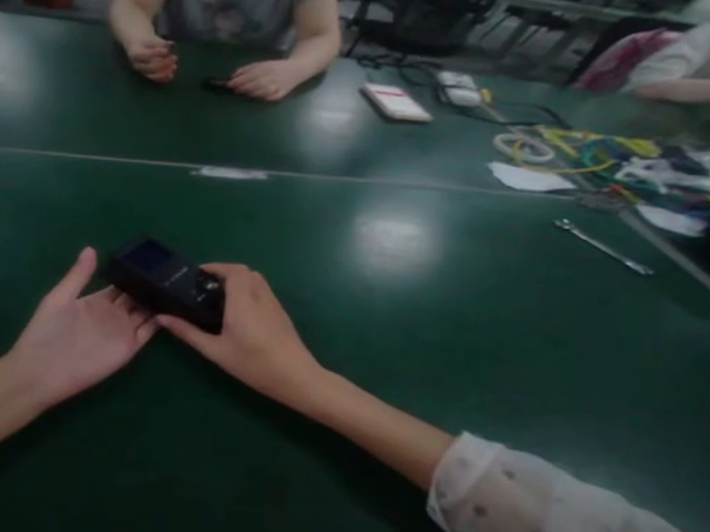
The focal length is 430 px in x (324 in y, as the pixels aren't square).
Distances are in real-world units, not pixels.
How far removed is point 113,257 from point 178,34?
3.131 feet

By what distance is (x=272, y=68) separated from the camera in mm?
705

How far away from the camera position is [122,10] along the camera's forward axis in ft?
2.25

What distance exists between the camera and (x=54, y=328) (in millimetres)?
234

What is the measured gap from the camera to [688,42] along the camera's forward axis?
1544 millimetres

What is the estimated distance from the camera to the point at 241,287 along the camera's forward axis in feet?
1.00

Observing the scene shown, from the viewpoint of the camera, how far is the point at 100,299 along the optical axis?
0.29 m

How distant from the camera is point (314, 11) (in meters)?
0.89

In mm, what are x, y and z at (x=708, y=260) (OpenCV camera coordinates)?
(412, -13, 705)

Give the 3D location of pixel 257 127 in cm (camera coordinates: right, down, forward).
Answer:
(-16.6, -32.5, 73.1)

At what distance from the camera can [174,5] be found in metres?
0.85

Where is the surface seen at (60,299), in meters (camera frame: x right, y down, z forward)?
(-0.189, 0.031, 0.240)

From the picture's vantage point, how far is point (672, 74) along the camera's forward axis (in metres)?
1.47
